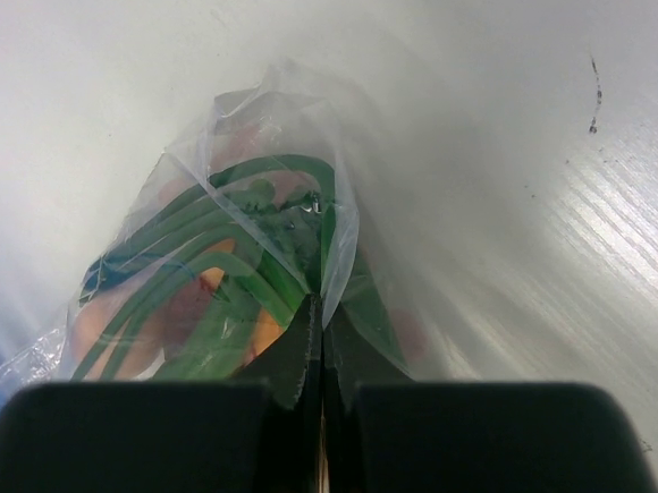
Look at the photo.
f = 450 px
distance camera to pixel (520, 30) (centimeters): 14
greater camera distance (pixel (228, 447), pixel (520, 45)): pixel (520, 45)
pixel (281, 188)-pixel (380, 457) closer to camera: pixel (380, 457)
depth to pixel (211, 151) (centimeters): 21
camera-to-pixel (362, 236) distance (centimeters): 19
